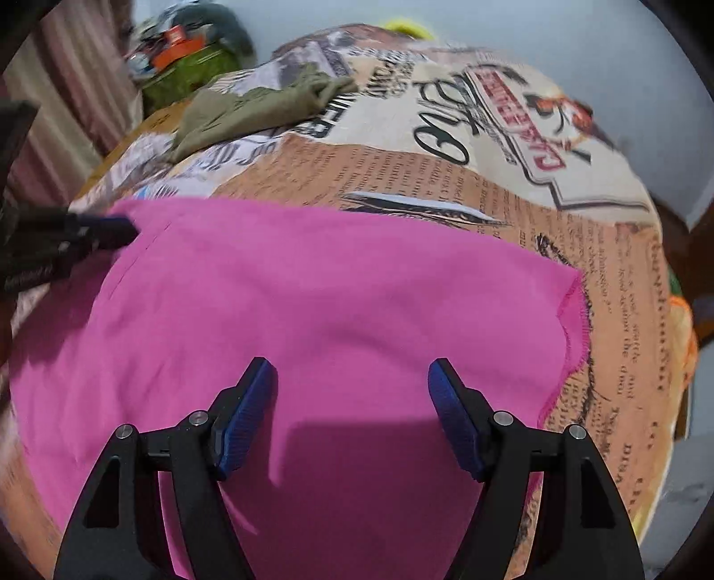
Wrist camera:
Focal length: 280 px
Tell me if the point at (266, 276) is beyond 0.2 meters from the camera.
no

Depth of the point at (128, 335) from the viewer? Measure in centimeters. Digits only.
11.0

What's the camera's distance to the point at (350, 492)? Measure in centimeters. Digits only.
8.5

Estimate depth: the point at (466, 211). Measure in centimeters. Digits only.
18.4

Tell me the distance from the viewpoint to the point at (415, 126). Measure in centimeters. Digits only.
22.9

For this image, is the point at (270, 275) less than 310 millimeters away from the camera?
yes

